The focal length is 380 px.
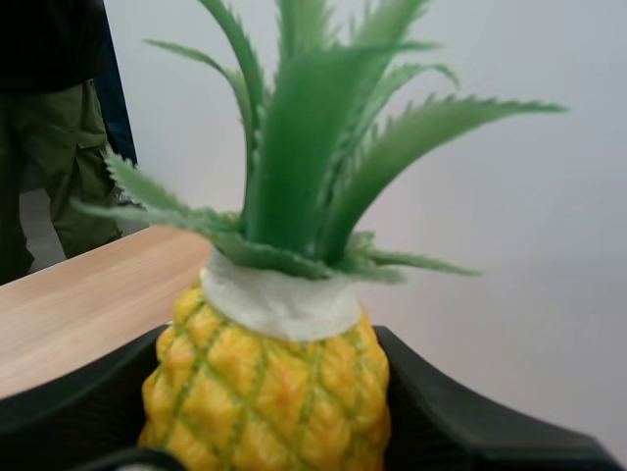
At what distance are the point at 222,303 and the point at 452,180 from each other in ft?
1.068

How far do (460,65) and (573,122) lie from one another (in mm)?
98

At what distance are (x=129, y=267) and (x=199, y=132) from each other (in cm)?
24.3

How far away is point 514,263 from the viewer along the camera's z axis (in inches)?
14.19

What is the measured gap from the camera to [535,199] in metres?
0.323

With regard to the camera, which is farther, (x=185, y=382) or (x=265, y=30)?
(x=265, y=30)

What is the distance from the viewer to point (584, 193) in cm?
29.8

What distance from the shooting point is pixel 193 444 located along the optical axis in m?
0.076

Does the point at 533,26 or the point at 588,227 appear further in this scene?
the point at 588,227

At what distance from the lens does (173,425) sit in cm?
7.8

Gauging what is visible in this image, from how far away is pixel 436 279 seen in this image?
0.426 m

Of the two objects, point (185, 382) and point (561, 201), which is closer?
point (185, 382)

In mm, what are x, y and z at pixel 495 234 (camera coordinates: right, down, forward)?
(170, -5, 360)

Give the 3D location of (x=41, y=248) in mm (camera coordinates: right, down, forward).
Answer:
(-1003, 34, 1374)

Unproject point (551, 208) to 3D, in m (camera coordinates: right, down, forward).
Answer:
(0.199, -0.026, 0.319)

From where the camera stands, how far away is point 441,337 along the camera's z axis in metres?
0.458

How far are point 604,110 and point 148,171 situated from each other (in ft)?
2.350

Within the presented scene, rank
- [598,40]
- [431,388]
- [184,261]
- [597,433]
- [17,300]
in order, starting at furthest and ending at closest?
[184,261]
[17,300]
[597,433]
[598,40]
[431,388]

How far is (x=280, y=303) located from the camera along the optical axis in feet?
0.268

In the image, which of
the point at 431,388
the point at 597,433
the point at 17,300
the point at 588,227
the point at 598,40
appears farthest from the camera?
the point at 17,300

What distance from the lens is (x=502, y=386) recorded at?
43.2cm

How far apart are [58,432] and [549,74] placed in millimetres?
344

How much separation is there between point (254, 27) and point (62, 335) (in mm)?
453
